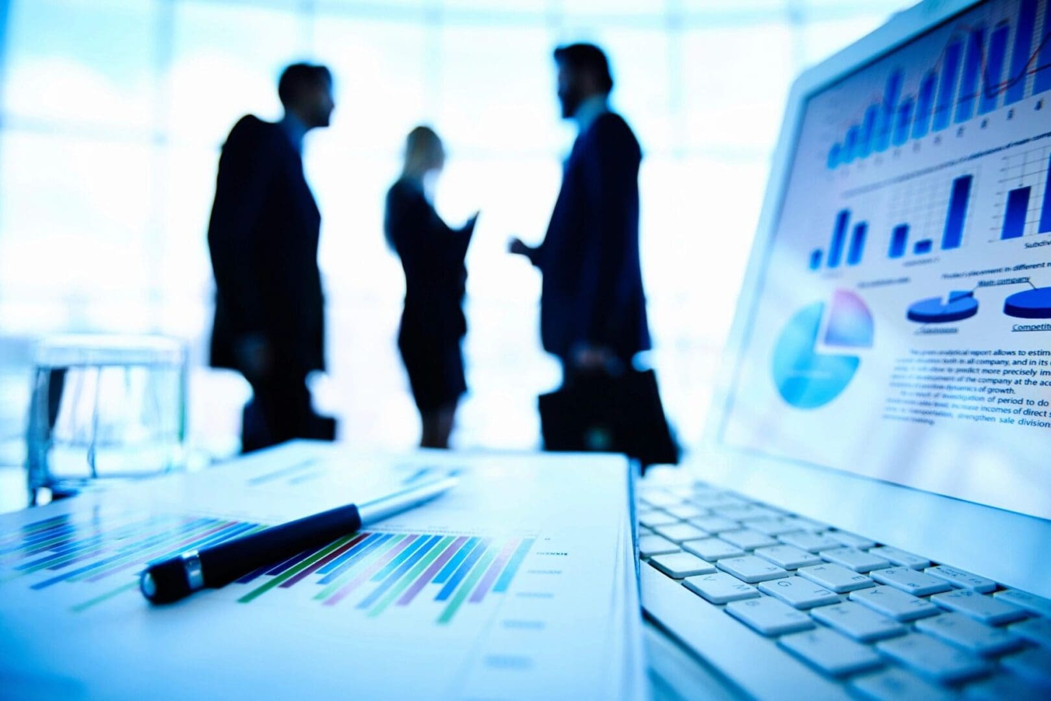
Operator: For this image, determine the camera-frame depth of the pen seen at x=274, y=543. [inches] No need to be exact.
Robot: about 9 in
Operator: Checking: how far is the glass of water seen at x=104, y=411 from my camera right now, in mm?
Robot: about 351 mm
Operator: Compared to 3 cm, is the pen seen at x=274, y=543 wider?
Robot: nope
